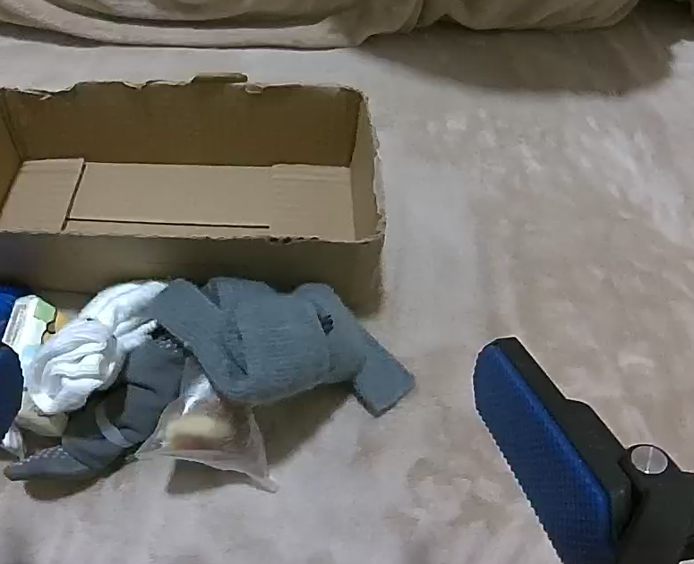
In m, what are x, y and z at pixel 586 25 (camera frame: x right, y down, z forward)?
(0.283, -0.269, 0.531)

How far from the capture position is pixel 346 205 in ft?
1.20

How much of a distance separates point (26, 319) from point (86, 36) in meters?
0.34

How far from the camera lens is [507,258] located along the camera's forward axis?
352 millimetres

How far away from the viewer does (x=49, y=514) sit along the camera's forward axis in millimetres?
251

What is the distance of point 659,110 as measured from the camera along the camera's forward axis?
0.46 meters

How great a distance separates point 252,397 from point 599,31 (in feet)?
1.84

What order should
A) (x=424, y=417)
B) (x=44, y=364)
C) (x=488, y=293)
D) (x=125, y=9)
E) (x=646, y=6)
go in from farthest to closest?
1. (x=646, y=6)
2. (x=125, y=9)
3. (x=488, y=293)
4. (x=424, y=417)
5. (x=44, y=364)

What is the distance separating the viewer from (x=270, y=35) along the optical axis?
1.524 feet

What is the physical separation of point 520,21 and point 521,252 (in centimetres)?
28.6

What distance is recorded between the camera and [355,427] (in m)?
0.29

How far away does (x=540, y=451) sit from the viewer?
92mm

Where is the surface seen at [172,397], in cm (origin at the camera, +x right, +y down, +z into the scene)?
(-8.2, 5.9, 25.6)

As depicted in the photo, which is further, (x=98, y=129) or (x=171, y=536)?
(x=98, y=129)

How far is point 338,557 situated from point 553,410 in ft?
0.67

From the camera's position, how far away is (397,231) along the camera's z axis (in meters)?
0.36

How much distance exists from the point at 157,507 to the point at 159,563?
32mm

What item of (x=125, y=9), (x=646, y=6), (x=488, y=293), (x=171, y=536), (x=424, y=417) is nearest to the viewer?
(x=171, y=536)

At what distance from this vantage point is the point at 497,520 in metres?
0.27

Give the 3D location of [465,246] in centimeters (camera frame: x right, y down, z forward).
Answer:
(7.8, -2.1, 35.6)

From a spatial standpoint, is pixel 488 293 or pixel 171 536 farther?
pixel 488 293

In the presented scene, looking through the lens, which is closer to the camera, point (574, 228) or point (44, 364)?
point (44, 364)

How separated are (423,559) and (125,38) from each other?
1.603 feet
